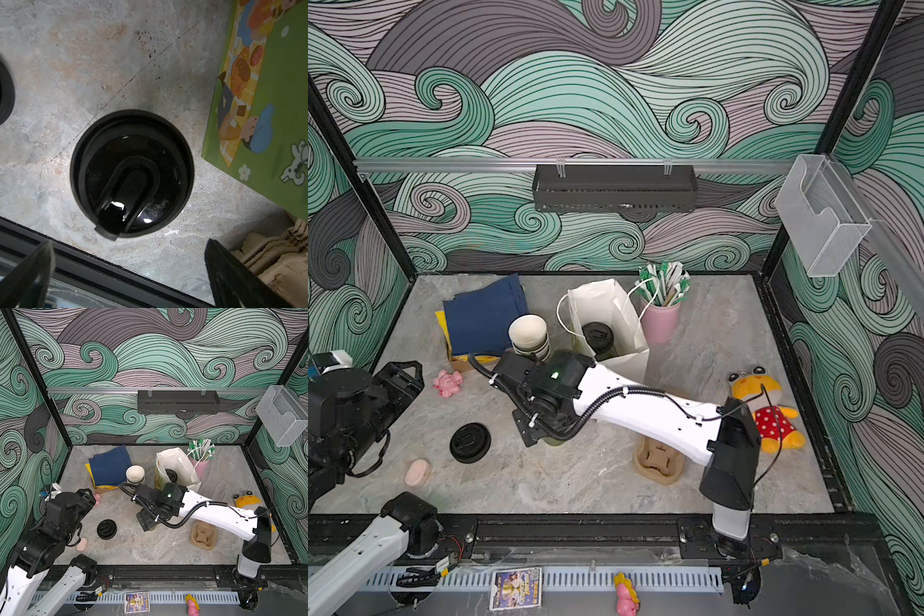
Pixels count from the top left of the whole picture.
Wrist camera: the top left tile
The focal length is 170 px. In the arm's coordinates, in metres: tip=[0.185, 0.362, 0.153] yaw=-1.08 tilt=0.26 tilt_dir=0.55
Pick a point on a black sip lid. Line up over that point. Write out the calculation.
Black sip lid: pixel (131, 173)
Where the gripper would land: (127, 228)
Gap right in the picture: about 0.004 m
Gap up in the picture: about 0.034 m
Picture right, in the arm's axes = (cos(yaw), sin(yaw)) = (cos(-1.08), sin(-1.08)) = (0.471, -0.882)
Picture up, in the arm's axes = (-sin(yaw), cos(yaw)) = (0.882, 0.471)
Move = gap right * picture right + gap up * picture up = 0.004 * (0.471, -0.882) + 0.034 * (0.882, 0.471) = (0.032, 0.012) m
Target = tip + move = (0.185, 0.362) + (0.032, 0.012) = (0.217, 0.374) m
Length of the move = sqrt(0.032^2 + 0.012^2) = 0.034 m
Lined up before moving (within 0.02 m)? 0.034 >= 0.02, so no
